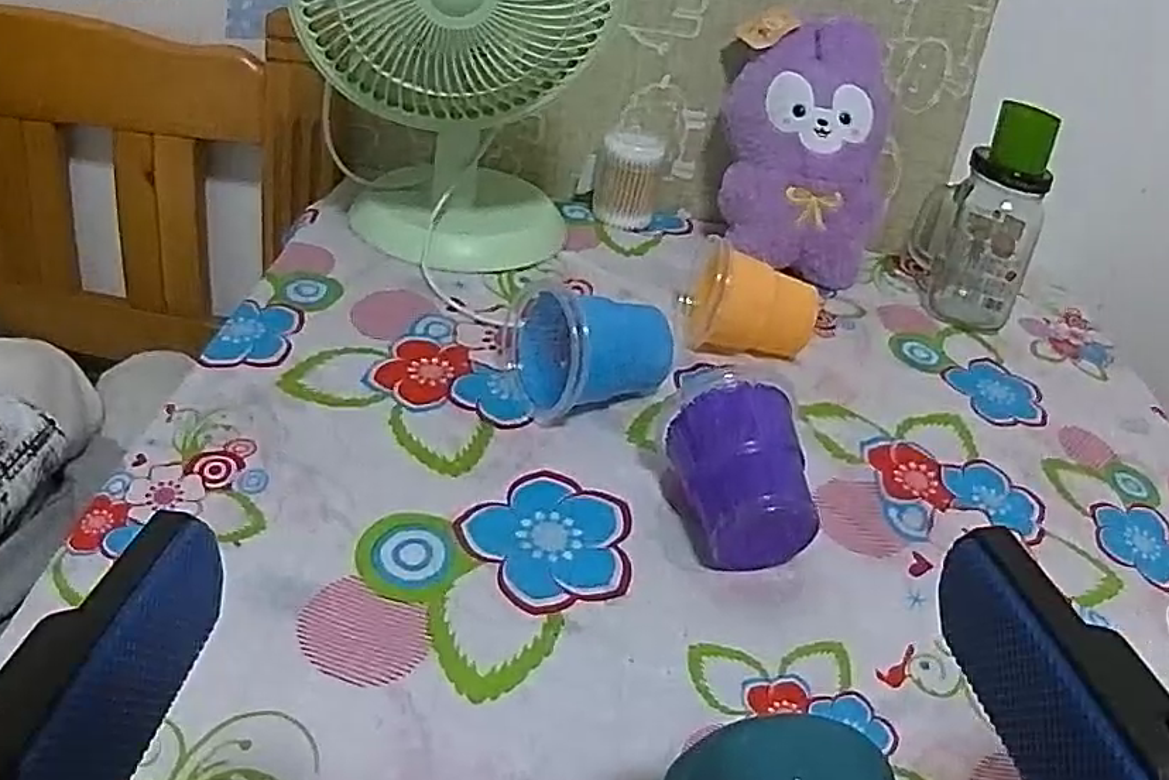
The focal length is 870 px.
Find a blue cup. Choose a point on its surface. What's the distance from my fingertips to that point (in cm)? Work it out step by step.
Where the fingertips would meet: pixel (572, 496), depth ~ 13.1 cm
Blue cup: pixel (589, 355), depth ~ 47.0 cm
Forward = object depth - fingertip depth = 47.0 - 13.1 = 33.9 cm
Right of the fingertips ~ 0.8 cm
Down from the fingertips ~ 1.1 cm
Total distance = sqrt(forward**2 + right**2 + down**2) = sqrt(33.9**2 + 0.8**2 + 1.1**2) = 33.9 cm
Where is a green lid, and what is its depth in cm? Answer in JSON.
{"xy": [1025, 139], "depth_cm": 61.8}
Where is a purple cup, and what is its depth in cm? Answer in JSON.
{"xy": [740, 472], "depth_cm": 39.3}
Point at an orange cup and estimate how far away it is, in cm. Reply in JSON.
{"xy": [751, 298], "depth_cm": 56.0}
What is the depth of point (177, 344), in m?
0.845
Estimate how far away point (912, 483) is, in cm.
48.4
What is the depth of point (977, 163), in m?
0.650
